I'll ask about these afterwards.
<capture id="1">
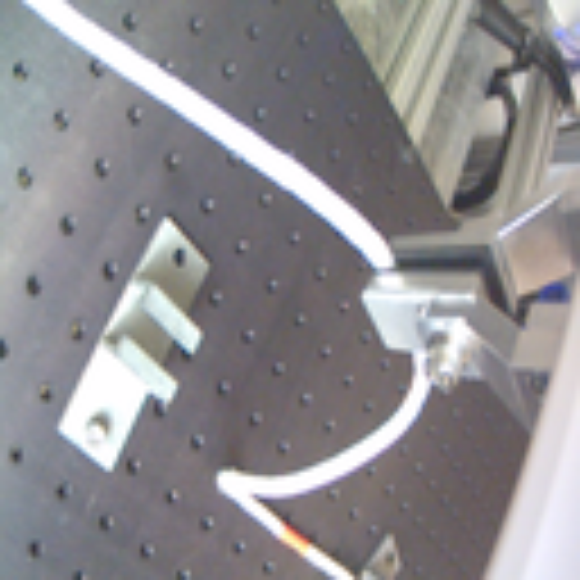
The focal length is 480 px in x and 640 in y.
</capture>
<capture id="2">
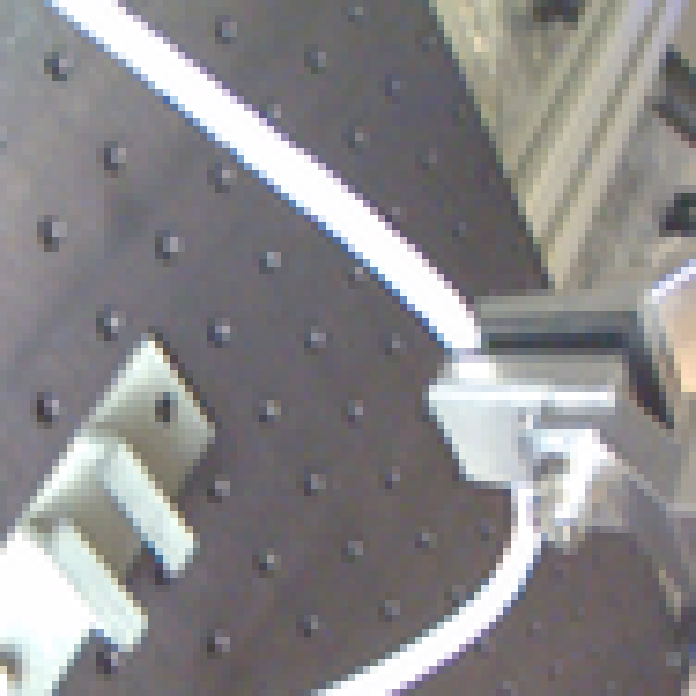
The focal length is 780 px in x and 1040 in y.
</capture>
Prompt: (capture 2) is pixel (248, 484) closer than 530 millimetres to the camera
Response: Yes.

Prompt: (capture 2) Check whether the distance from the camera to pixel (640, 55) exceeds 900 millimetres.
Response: No.

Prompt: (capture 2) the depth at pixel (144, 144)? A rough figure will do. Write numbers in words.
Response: Two hundred fourteen millimetres.

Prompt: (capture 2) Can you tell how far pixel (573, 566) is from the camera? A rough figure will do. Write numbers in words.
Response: Three hundred forty-six millimetres.

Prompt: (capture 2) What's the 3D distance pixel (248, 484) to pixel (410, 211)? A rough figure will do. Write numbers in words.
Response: Ninety-nine millimetres.

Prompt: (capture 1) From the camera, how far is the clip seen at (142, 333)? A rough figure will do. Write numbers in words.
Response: Two hundred twelve millimetres.

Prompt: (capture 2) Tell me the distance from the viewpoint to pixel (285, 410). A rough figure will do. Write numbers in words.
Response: Two hundred forty-four millimetres.

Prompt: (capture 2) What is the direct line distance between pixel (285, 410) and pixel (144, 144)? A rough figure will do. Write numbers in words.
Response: Seventy-six millimetres.

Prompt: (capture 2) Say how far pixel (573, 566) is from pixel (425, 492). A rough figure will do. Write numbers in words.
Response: One hundred five millimetres.

